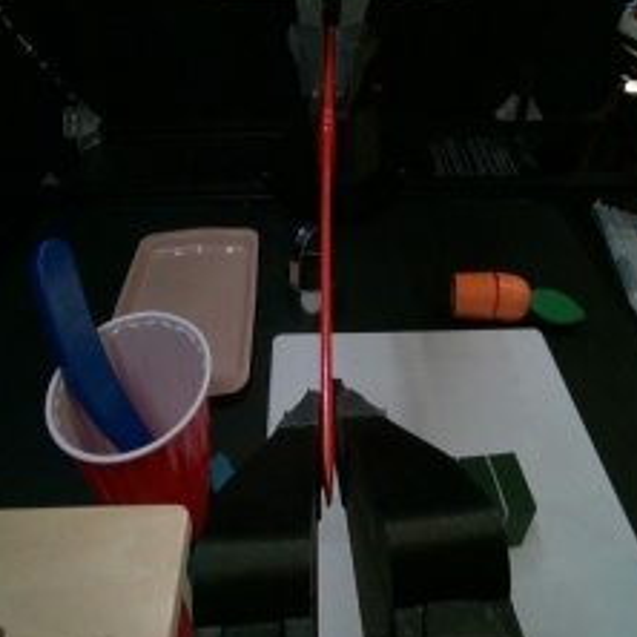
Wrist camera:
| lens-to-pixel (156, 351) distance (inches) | 12 |
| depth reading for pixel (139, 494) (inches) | 9 |
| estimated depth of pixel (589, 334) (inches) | 17 |
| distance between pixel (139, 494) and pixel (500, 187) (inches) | 22 |
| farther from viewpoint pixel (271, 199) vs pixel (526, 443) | pixel (271, 199) |
